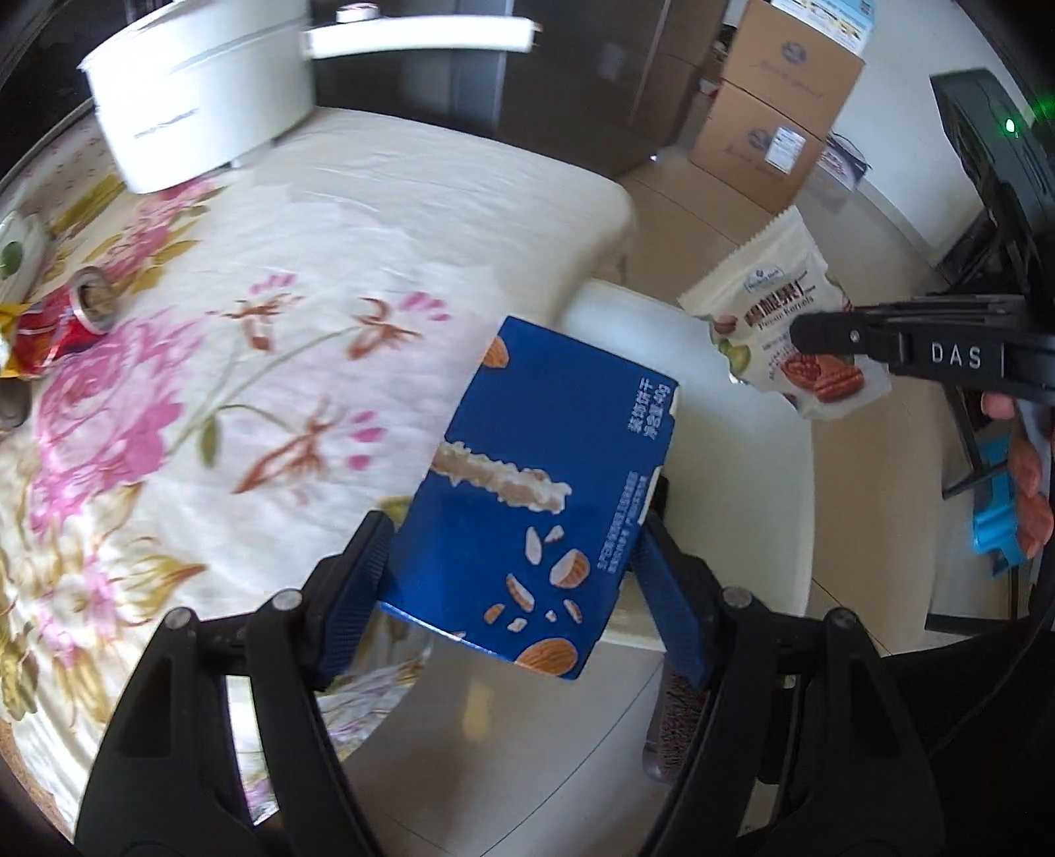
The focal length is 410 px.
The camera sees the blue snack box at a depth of 97 mm.
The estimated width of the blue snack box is 57 mm.
